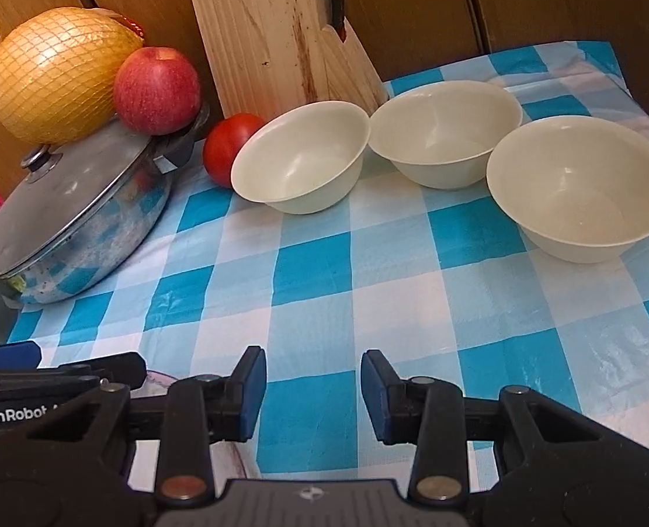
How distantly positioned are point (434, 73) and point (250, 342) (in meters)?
0.336

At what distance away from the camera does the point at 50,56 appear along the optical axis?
0.990 ft

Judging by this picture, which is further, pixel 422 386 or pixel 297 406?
pixel 297 406

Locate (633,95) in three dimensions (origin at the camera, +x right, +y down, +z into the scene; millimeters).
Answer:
(397, -211, 423)

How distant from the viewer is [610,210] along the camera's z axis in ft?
0.771

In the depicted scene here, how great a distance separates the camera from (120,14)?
378mm

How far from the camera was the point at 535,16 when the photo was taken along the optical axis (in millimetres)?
372

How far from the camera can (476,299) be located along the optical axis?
0.238m

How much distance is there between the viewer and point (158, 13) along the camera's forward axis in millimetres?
383

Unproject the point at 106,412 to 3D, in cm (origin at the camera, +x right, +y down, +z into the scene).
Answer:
(-4.3, 3.0, 7.5)

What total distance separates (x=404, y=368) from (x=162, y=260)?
0.801 feet

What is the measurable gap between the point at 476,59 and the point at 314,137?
0.212 metres

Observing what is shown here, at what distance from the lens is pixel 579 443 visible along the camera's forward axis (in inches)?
2.44

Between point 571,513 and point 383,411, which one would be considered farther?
point 383,411

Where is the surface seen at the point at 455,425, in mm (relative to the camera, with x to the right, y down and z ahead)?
(25, 31, 76)

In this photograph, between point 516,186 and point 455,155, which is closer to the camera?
point 516,186

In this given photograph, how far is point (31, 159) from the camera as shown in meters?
0.358

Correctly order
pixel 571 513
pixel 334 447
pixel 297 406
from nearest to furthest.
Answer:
pixel 571 513
pixel 334 447
pixel 297 406

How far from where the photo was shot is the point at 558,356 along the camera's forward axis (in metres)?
0.196

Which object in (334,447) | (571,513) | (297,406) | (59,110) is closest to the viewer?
(571,513)

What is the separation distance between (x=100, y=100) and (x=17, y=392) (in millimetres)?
327

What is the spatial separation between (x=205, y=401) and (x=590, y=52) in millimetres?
499

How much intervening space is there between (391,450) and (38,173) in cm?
40.6
